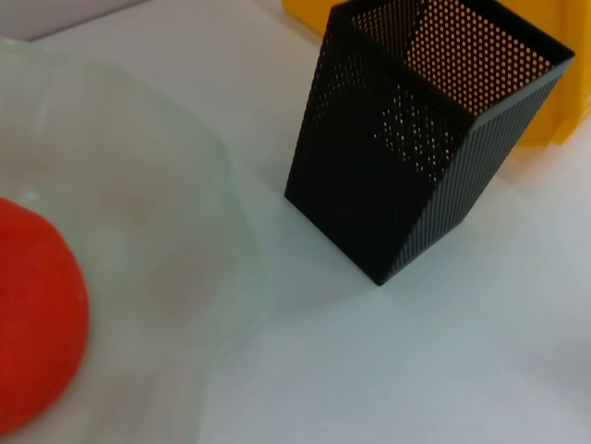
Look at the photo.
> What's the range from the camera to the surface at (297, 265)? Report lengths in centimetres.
27.2
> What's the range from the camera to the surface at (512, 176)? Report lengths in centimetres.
33.9
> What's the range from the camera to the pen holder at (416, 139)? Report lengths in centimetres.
21.0
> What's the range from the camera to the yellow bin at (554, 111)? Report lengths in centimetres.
29.3
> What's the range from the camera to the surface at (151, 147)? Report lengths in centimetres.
25.3
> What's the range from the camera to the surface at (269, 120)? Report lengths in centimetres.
33.3
